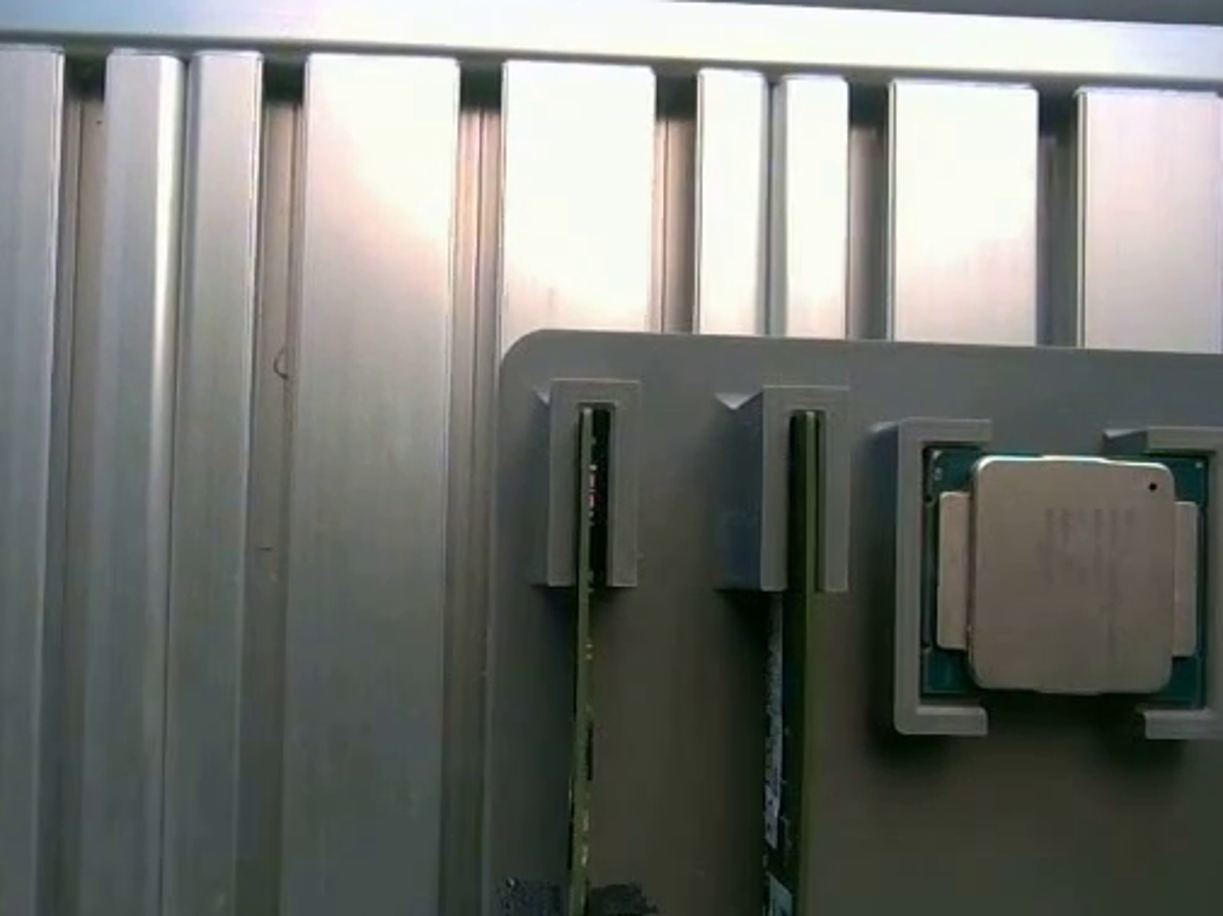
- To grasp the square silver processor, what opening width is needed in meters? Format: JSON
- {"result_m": 0.038}
